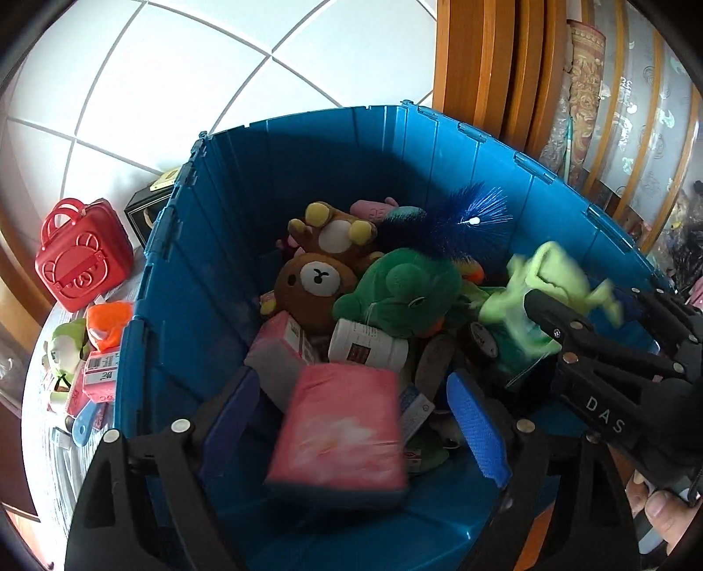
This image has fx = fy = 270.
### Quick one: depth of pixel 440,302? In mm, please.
It's 253mm away.

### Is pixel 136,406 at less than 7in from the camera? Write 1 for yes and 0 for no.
1

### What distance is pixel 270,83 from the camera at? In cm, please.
I'd estimate 49.6cm.

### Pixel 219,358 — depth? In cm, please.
18.4cm from the camera.

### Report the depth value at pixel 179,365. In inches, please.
4.9in, roughly.

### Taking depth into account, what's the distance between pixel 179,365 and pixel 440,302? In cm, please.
They're about 22.5cm apart.

